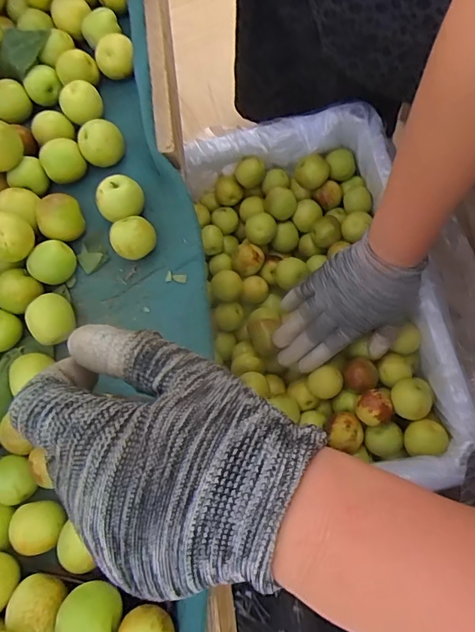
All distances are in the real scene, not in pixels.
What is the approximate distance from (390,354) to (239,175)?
280 millimetres

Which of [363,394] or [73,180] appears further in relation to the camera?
[363,394]

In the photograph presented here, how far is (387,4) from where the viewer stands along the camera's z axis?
364 millimetres

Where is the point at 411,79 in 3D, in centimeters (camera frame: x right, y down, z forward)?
(16.1, -22.0, 42.1)

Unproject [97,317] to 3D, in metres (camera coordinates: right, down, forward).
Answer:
(-0.113, 0.001, 0.368)

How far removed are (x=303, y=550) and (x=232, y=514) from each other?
0.025 m

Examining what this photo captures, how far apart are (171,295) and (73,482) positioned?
228 mm

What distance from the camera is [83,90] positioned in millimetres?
395

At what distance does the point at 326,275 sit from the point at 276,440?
1.024ft

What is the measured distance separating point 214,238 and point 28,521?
0.366 meters

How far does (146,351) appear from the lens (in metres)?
0.174

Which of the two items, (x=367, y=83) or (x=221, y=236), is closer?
(x=367, y=83)

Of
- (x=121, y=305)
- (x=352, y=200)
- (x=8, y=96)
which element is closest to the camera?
(x=121, y=305)

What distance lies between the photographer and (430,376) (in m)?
0.467

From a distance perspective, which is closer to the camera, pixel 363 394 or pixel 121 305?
pixel 121 305

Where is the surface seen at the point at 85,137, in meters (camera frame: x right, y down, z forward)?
(-0.128, -0.150, 0.381)

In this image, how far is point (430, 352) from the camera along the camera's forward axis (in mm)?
455

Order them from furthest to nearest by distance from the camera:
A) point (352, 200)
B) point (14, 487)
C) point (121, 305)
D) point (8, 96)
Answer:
point (352, 200) > point (8, 96) > point (121, 305) > point (14, 487)

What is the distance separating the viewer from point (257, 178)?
21.94 inches

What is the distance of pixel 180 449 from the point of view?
0.483 feet

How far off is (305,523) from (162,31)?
17.22 inches

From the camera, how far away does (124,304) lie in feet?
1.204

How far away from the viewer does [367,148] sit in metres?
0.521
